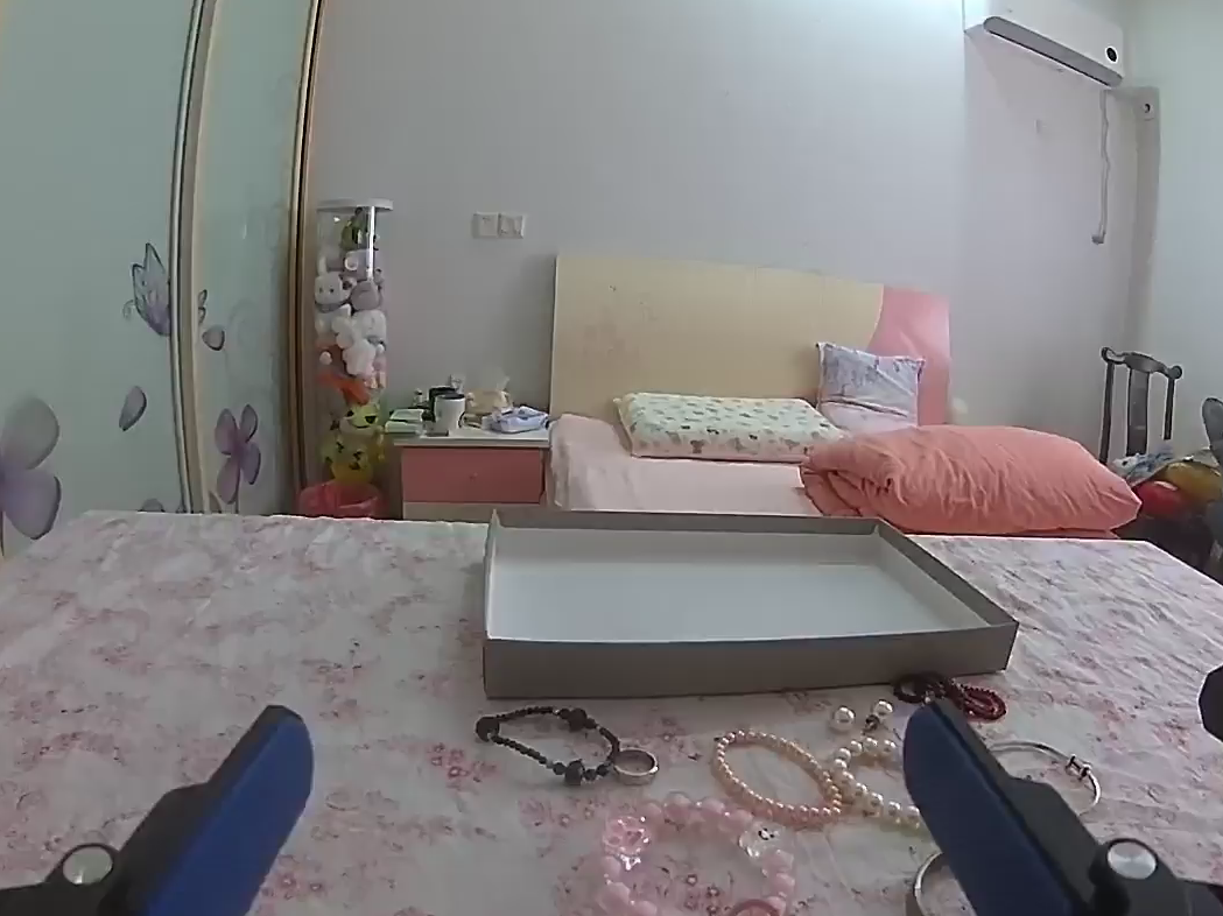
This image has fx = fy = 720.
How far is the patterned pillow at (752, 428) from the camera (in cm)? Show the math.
Actual size ≈ 65.6 cm
Edges: (623, 424), (840, 432)
Size in the image = √((840 - 623)² + (432 - 424)²) = 217 px
Distance = focal length × actual size / size in the image = 720 × 65.6 / 217 = 217.7 cm
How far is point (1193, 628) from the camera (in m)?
0.463
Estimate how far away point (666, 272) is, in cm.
230.8
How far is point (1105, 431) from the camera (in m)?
2.270
